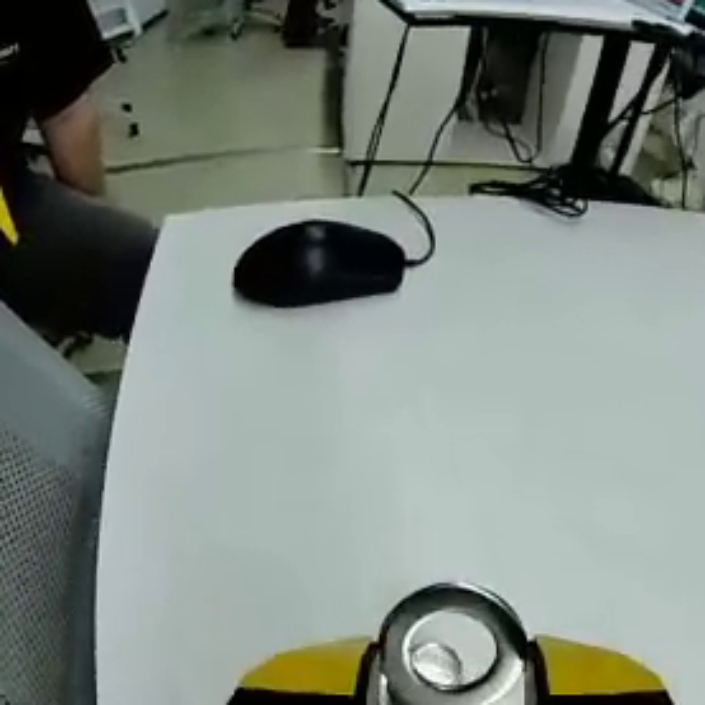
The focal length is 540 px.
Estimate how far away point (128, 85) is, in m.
2.48
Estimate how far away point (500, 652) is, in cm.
12.6
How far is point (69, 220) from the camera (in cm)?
56.2
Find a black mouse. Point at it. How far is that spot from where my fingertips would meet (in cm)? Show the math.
Where the fingertips would meet: pixel (480, 624), depth ≈ 12.8 cm
Black mouse: pixel (304, 263), depth ≈ 32.2 cm
Ahead = object depth − fingertip depth = 32.2 − 12.8 = 19.4 cm
Right of the fingertips ≈ -9.3 cm
Down from the fingertips ≈ -14.3 cm
Straight-line distance = √(ahead² + right² + down²) = √(19.4² + (-9.3)² + (-14.3)²) = 25.8 cm
